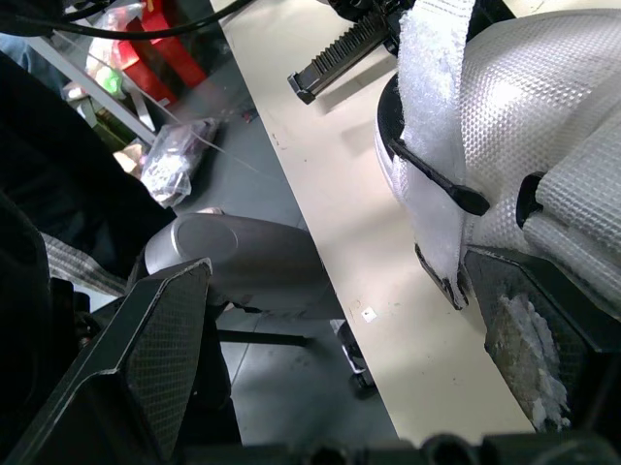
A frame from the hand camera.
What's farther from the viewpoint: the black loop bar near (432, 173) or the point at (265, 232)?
The point at (265, 232) is the farther one.

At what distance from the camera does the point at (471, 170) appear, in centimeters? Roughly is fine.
10 cm.

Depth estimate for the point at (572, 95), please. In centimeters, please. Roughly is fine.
Estimated at 8 cm.

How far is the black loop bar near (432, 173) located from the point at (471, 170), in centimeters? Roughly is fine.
~1 cm

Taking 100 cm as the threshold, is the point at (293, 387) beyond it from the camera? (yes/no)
No

